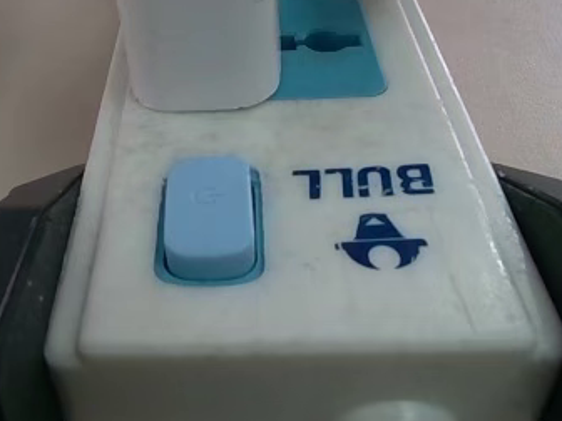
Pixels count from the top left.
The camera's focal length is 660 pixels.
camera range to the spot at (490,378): 8 centimetres
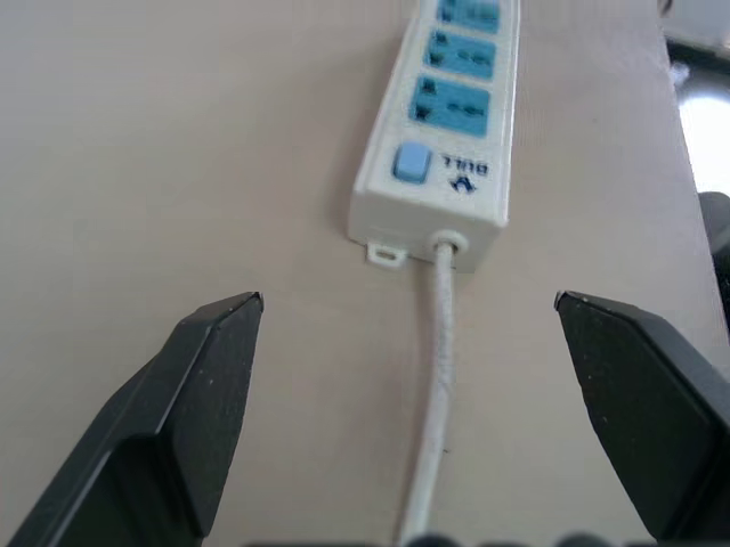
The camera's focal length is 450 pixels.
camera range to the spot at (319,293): 18 centimetres
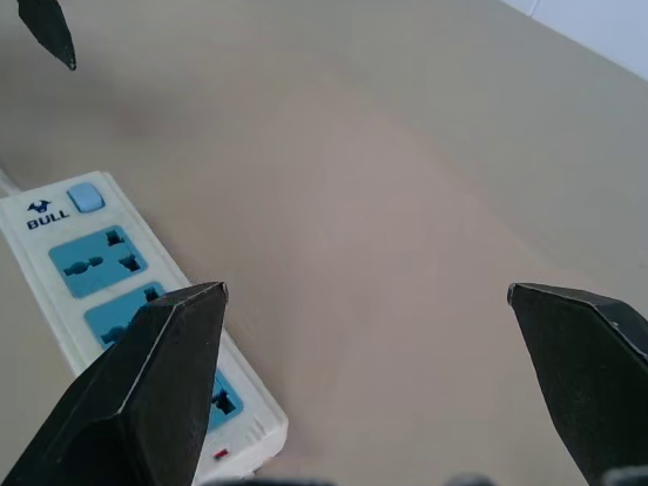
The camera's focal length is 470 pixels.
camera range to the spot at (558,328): 8 centimetres
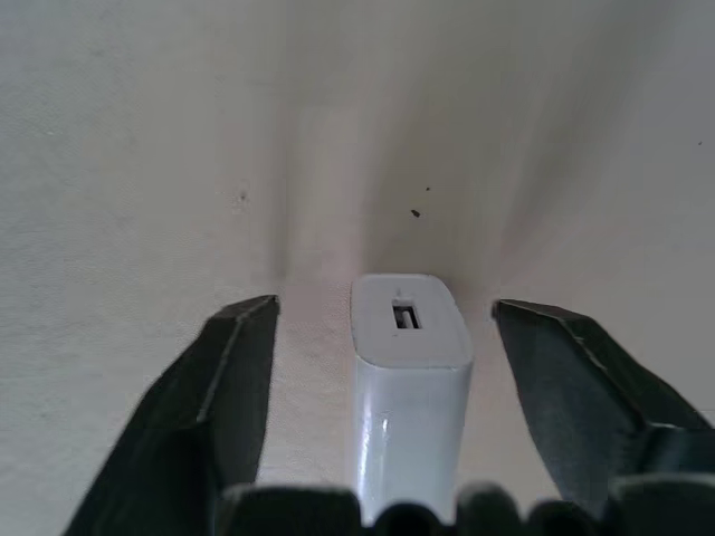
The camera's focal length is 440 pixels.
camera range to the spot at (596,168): 11 centimetres
